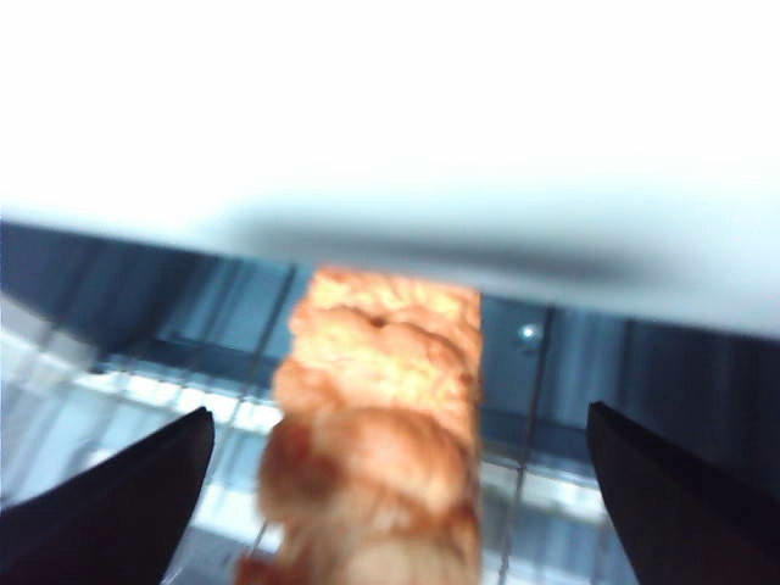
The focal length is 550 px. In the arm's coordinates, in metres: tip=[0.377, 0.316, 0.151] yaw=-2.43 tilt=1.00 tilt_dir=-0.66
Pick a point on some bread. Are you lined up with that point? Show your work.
Bread: at (371, 366)
Where the gripper would land if lowered straight down: (404, 422)
Offset right in the picture ≈ -0.005 m
Offset up in the picture ≈ 0.011 m
Picture right, in the arm's axes = (cos(yaw), sin(yaw)) = (cos(-2.43), sin(-2.43)) = (-0.757, -0.653)
Picture up, in the arm's axes = (-sin(yaw), cos(yaw)) = (0.653, -0.757)
Move = offset right × picture right + offset up × picture up = -0.005 × (-0.757, -0.653) + 0.011 × (0.653, -0.757) = (0.011, -0.005) m
Target = tip + move = (0.377, 0.316) + (0.011, -0.005) = (0.388, 0.311) m
Distance to move = √(0.011² + (-0.005)²) = 0.012 m
Lined up (within 0.02 m)? 0.012 < 0.02, so yes
